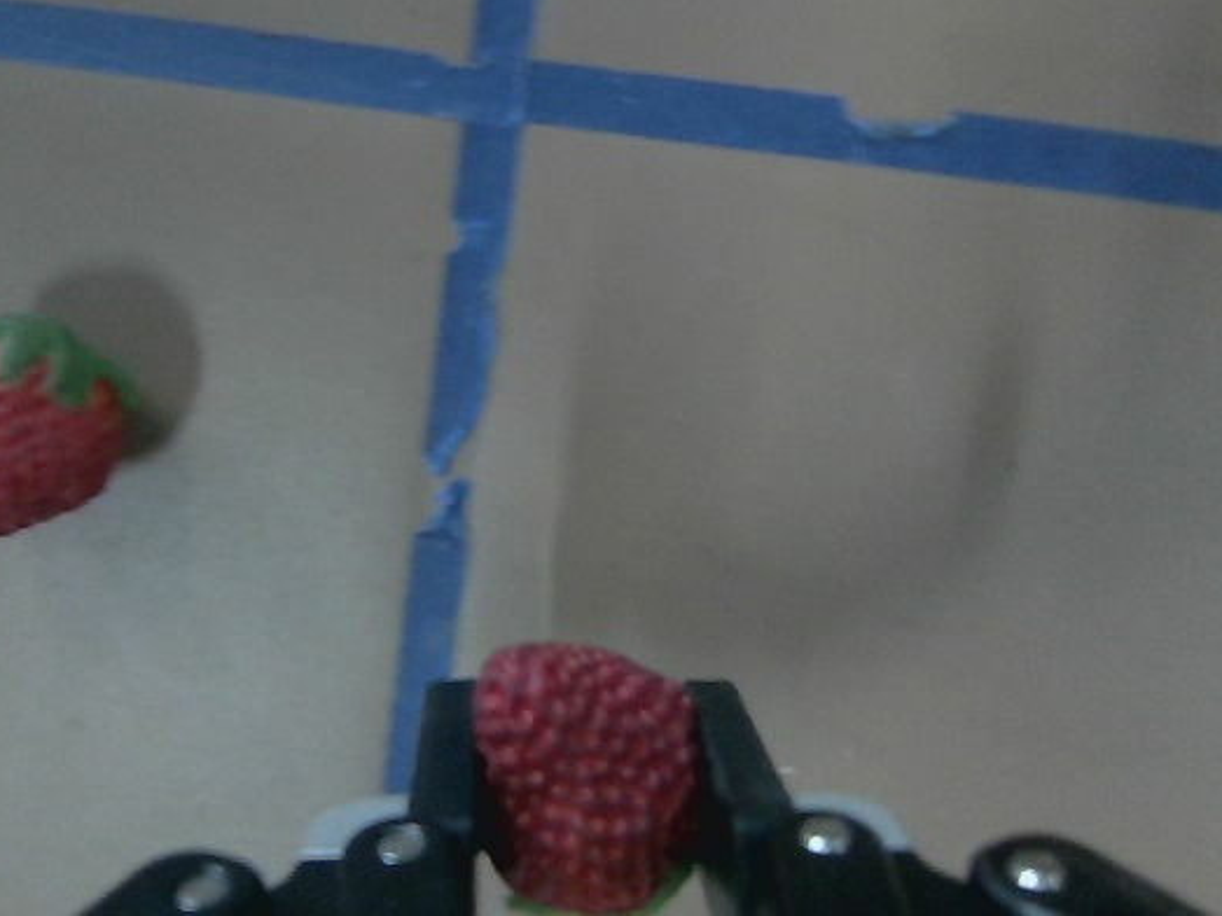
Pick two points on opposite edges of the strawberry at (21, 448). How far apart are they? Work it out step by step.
Real size ≈ 3.2 cm
Edge pixels: (14, 529), (33, 317)
Size in the image = √((33 − 14)² + (529 − 317)²) = 213 px
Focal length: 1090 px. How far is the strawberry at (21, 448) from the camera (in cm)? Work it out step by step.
Distance = focal length × real size / size in the image = 1090 × 3.2 / 213 = 16.4 cm
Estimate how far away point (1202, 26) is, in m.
0.16
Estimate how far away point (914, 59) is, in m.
0.17
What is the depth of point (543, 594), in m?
0.18
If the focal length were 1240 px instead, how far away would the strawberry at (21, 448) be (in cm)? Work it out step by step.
Distance = focal length × real size / size in the image = 1240 × 3.2 / 213 = 18.6 cm
